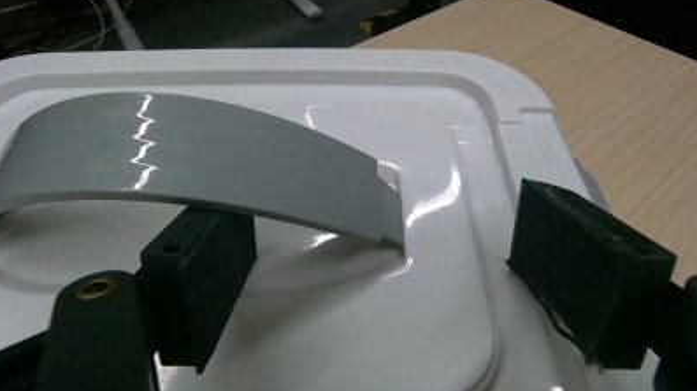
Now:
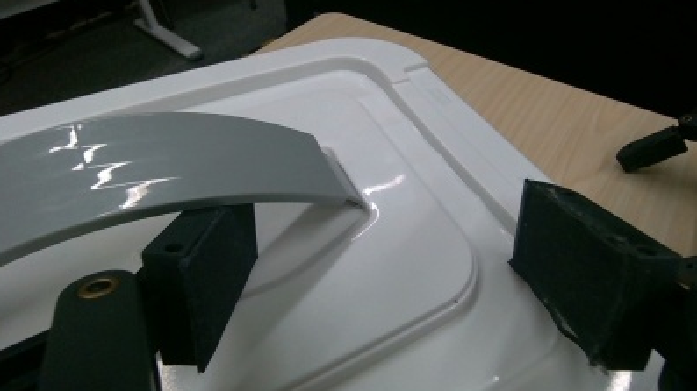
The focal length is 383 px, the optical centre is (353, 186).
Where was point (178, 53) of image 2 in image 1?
[300, 11]
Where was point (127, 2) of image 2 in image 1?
out of view
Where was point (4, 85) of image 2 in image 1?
[151, 18]
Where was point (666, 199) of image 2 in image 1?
out of view
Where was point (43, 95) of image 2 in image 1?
[180, 32]
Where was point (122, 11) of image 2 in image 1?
out of view
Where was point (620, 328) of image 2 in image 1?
on the gripper
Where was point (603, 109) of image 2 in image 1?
out of view
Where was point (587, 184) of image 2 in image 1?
out of view
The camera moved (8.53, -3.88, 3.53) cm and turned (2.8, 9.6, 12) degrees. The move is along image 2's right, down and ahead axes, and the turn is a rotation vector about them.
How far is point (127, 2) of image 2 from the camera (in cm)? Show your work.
Same point in image 1: out of view, so can't triangulate
Depth by eye ≈ 203.6 cm
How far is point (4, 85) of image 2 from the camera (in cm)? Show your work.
Same point in image 1: (151, 18)
Lens distortion: small
With the camera's turn undone = (151, 18) rotated by (-2.8, -9.6, -12) degrees = (32, 78)
Disparity in x = 32 - 4 = 28 px
Pixels from centre = 32 - 353 = -321 px
Depth = (focal length * move right - pixels from centre * move ahead) / disparity = (383 * 8.53 - (-321) * 3.53) / 28 = (3266.99 - (-1133.13)) / 28 = 4400.12 / 28 = 157.1 cm
